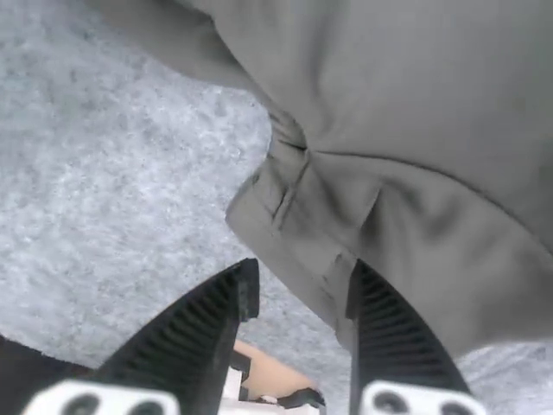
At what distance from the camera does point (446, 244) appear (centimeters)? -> around 16.1 centimeters
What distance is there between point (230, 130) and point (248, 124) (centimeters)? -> around 0.7 centimeters
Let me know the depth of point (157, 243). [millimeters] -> around 166 millimeters
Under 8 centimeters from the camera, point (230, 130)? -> no
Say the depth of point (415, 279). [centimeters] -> around 17.0 centimeters
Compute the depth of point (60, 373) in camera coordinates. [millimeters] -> around 195 millimeters
